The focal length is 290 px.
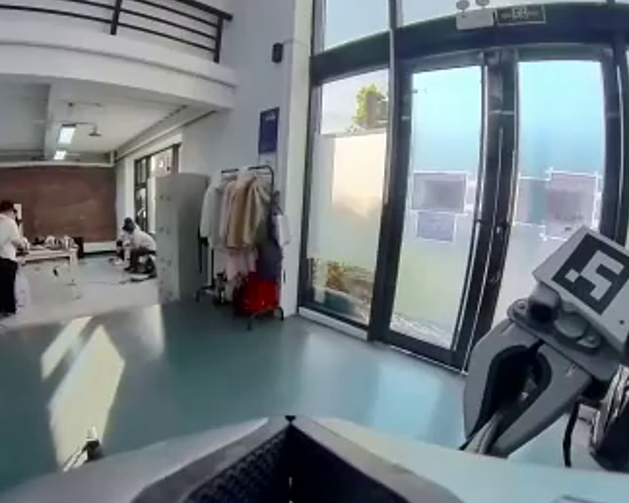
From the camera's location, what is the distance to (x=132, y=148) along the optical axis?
5597 millimetres

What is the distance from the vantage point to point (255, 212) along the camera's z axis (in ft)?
8.583

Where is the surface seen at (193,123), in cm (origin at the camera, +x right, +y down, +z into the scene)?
(-176.7, -193.5, 398.7)

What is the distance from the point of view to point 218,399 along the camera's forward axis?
158.9 centimetres

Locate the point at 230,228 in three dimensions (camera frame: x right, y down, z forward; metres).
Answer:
(-0.774, -0.222, 2.624)

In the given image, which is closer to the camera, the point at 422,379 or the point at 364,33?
the point at 422,379

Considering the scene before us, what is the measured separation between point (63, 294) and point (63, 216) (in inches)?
131.10

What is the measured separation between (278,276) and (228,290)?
2.166ft

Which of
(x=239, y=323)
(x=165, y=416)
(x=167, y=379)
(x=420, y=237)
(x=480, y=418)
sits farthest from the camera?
(x=239, y=323)

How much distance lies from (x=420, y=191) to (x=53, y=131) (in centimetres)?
540.9

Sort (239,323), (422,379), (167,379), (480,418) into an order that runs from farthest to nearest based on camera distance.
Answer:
(239,323), (422,379), (167,379), (480,418)

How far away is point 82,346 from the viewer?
1898 mm

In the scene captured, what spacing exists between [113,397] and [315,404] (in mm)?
1251

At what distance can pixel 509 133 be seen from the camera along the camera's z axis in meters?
1.807

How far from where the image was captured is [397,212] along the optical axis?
7.956 feet

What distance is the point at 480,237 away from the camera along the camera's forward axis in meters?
2.003

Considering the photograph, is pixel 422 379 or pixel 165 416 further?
pixel 422 379

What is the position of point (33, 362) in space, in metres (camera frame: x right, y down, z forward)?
(-2.088, 0.798, 1.540)

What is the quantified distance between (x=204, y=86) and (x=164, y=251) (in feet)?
7.428

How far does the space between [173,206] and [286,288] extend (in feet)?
6.189

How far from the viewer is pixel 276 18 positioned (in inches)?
106.97

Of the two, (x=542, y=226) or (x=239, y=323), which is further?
(x=239, y=323)

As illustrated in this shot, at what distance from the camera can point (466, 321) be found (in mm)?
2090
